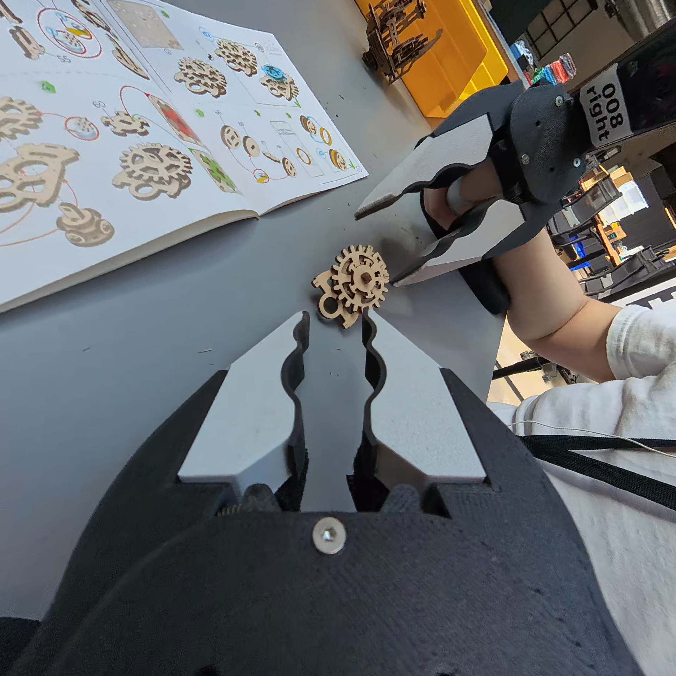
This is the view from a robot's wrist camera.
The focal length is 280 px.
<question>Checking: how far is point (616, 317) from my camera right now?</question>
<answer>33.1 cm, roughly.</answer>
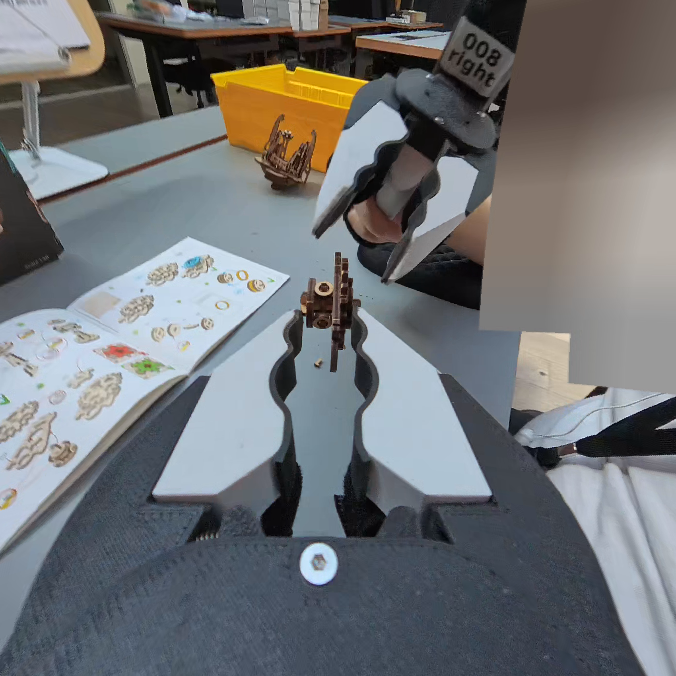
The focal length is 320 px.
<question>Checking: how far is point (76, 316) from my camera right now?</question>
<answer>27.7 cm, roughly.</answer>
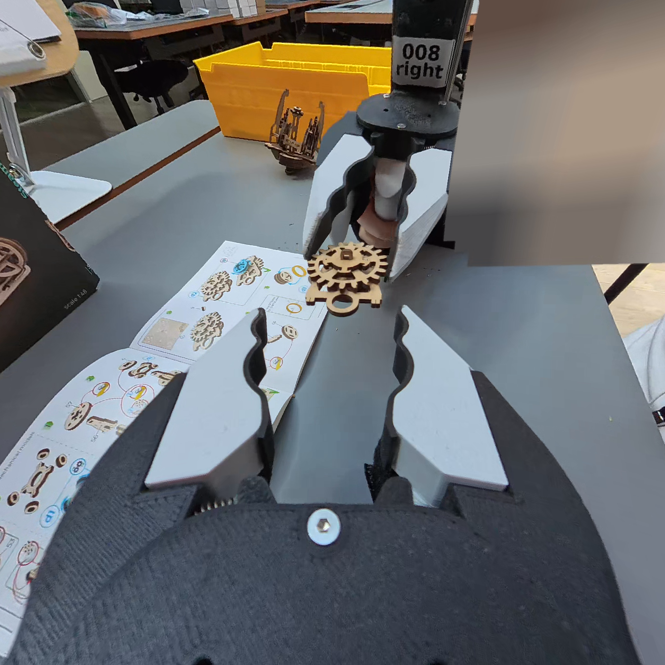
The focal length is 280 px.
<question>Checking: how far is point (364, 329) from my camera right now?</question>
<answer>23.7 cm, roughly.</answer>
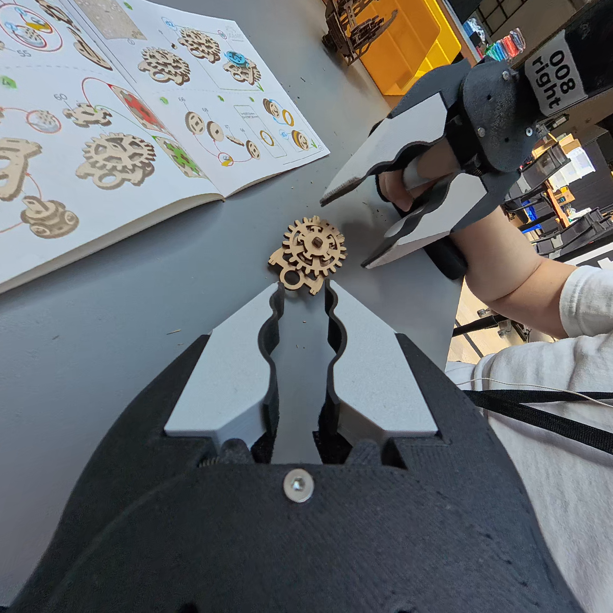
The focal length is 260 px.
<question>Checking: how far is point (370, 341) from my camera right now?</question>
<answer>9.1 cm, roughly.</answer>
